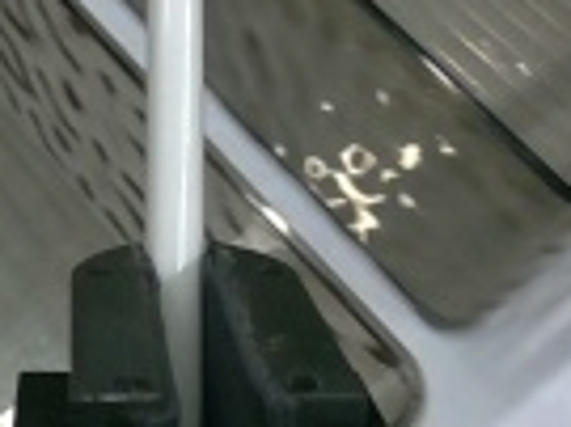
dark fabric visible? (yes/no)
no
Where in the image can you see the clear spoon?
I don't see any clear spoon in this image.
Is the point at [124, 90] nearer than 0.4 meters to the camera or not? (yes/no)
yes
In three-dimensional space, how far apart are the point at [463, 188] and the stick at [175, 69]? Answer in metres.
0.145 meters
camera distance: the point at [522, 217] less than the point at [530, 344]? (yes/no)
yes
